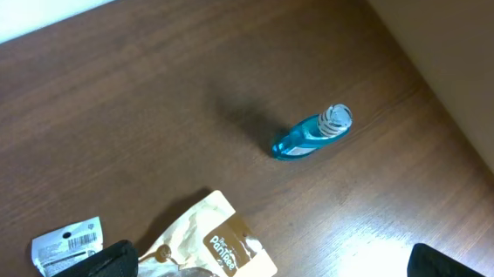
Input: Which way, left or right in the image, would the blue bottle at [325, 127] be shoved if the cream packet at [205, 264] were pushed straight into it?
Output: right
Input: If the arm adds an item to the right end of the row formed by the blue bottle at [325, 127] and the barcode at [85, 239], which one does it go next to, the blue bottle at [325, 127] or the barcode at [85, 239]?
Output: the blue bottle
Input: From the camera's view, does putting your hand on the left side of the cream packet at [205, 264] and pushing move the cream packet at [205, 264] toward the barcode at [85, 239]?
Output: no
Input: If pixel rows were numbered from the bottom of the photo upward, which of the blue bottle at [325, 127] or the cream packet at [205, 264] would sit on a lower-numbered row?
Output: the cream packet
